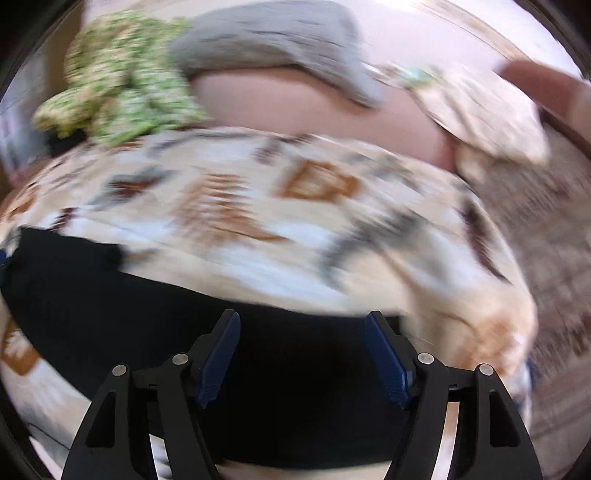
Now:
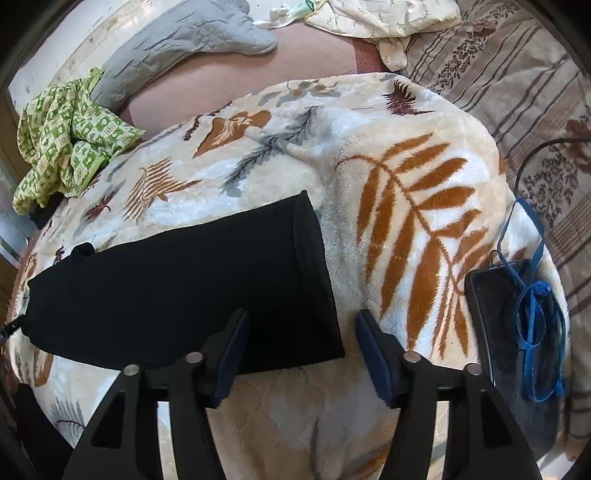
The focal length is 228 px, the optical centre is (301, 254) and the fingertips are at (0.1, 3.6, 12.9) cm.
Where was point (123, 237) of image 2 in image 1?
[175, 265]
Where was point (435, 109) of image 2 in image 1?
[511, 279]
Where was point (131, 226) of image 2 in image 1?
[185, 252]
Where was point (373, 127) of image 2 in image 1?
[483, 299]
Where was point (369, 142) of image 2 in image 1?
[476, 312]
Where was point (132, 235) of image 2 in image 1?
[191, 272]
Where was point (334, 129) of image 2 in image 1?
[449, 274]
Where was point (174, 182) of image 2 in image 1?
[251, 224]
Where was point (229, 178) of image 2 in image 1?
[324, 259]
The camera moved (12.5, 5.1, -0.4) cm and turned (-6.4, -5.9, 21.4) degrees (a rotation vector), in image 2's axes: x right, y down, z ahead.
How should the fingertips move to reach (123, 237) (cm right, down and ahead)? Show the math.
Match in image 1: (175, 265)
Lens distortion: too large to triangulate
Depth by eye ≈ 22.8 cm
Right of the camera ≈ -22.9 cm
Down from the camera ≈ -2.3 cm
From the fingertips = (right, down, depth) − fingertips = (-22.9, -2.3, 22.8) − (0.1, 3.6, 12.9) = (-23.0, -5.9, 9.9) cm
If I closed now, would that point be between the fingertips? no
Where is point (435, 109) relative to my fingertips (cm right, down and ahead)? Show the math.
Match in image 1: (511, 279)
Lens distortion: too large to triangulate
Depth by eye ≈ 15.1 cm
Right of the camera ≈ 12.4 cm
Down from the camera ≈ -13.4 cm
From the fingertips = (right, down, depth) − fingertips = (12.4, -13.4, 15.1) − (0.1, 3.6, 12.9) = (12.3, -17.0, 2.2) cm
If I closed now, would that point be between the fingertips? no
